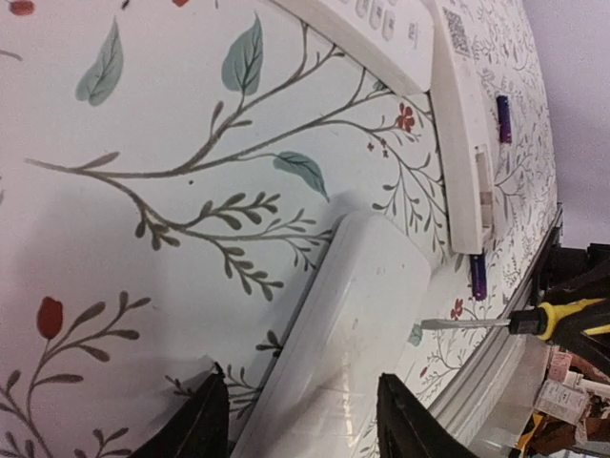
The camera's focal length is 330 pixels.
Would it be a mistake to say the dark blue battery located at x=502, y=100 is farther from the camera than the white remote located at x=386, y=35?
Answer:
No
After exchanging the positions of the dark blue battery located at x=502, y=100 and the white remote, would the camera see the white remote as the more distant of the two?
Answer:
Yes
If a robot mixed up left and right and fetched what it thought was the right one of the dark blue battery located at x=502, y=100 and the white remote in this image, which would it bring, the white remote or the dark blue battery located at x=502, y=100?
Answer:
The white remote
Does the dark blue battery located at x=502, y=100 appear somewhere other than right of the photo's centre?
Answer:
No
